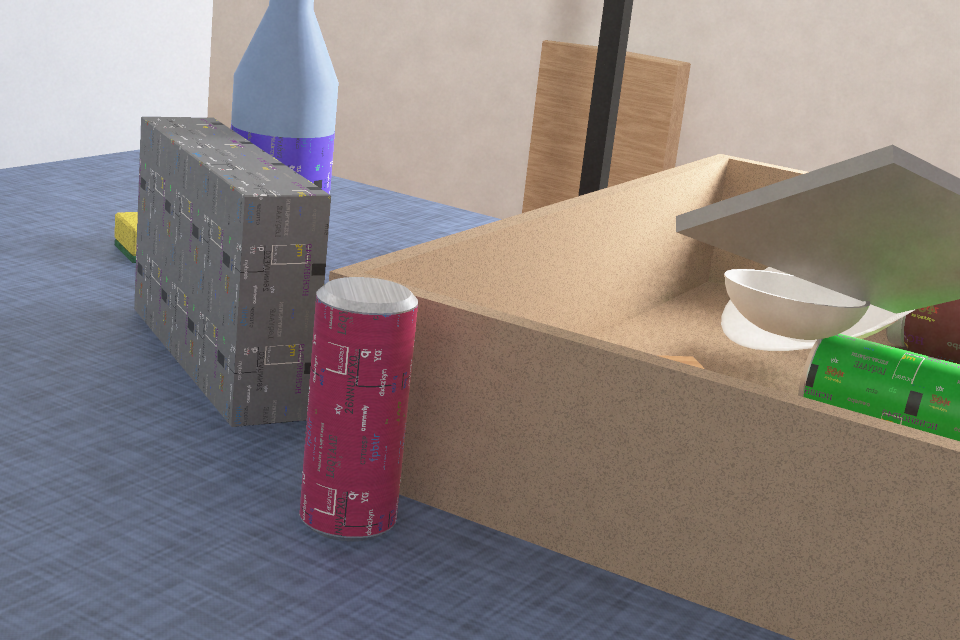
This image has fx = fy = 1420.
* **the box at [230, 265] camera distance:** 873 millimetres
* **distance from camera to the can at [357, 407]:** 732 millimetres
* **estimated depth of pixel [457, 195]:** 4088 millimetres
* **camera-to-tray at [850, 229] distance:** 839 millimetres
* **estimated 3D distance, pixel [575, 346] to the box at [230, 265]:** 246 millimetres
